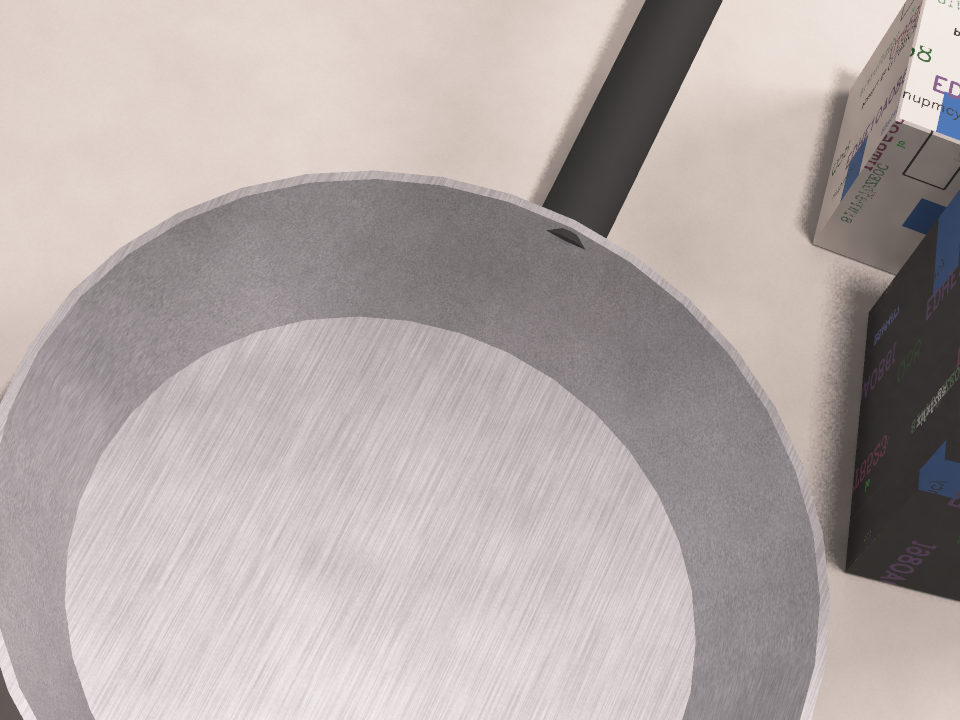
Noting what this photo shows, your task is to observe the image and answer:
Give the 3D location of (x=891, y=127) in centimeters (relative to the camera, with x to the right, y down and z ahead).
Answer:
(12.6, -7.1, 77.3)

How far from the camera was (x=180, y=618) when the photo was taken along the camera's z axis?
0.71 metres

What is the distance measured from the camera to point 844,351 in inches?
32.12

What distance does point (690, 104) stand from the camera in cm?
84.9

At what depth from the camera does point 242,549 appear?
730mm

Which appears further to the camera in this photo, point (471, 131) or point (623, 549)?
point (471, 131)

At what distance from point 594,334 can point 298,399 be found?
0.09 metres

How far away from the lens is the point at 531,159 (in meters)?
0.82

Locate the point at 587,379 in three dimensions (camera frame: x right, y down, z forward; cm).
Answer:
(3.3, 0.6, 77.6)

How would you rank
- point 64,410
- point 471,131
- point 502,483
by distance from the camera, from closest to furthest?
point 64,410
point 502,483
point 471,131

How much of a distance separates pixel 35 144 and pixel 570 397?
18.3cm

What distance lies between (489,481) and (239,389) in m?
0.08

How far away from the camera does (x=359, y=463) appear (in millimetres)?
752

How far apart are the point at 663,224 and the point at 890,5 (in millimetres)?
135

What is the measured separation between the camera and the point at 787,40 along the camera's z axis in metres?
0.87

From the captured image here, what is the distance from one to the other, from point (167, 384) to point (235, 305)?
0.03 metres

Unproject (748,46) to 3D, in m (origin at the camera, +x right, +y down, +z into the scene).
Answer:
(0.092, -0.107, 0.867)

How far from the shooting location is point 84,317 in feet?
2.34

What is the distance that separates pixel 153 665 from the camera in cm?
70.7

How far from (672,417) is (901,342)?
0.08m

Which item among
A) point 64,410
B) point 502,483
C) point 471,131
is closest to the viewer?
point 64,410

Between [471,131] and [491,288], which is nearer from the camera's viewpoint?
[491,288]
